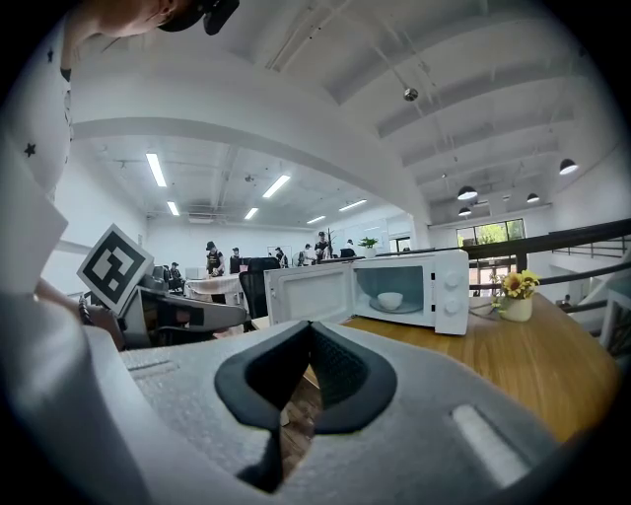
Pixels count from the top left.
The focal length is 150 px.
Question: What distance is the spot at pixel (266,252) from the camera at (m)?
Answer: 5.75 m.

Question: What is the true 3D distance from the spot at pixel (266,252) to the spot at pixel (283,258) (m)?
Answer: 0.86 m.

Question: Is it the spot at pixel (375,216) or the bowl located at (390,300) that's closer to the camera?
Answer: The bowl located at (390,300).

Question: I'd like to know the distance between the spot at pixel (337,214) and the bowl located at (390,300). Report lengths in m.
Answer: 5.45 m.

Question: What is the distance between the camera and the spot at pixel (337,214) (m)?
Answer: 5.69 m.

